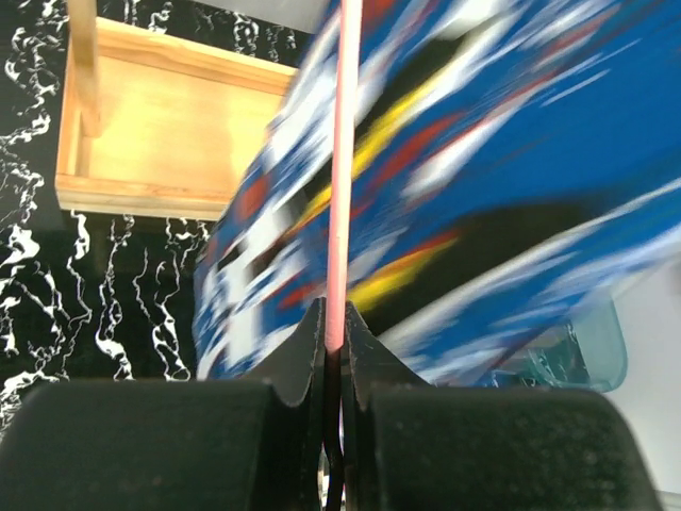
Quick one: how much further out is the surface at (628, 363) than the surface at (126, 303) in cm? -> The range offset of the surface at (628, 363) beyond the surface at (126, 303) is 27.2 centimeters.
The surface at (474, 208) or the surface at (104, 277), farther from camera? -> Between the surface at (474, 208) and the surface at (104, 277), the one lying at greater depth is the surface at (104, 277).
What is the depth value of the surface at (125, 180) in cm? -> The surface at (125, 180) is at a depth of 49.1 centimeters.
Compute the depth of the surface at (153, 133) in camera coordinates. Use cm. -> The distance between the camera and the surface at (153, 133) comes out to 52.8 centimeters.
What is the distance between the camera and the surface at (78, 244) in cm? -> The estimated depth of the surface at (78, 244) from the camera is 45.1 centimeters.
How long would a straight line from the surface at (126, 303) to the surface at (474, 208) be in cm? -> Between the surface at (126, 303) and the surface at (474, 208), the distance is 42.7 centimeters.
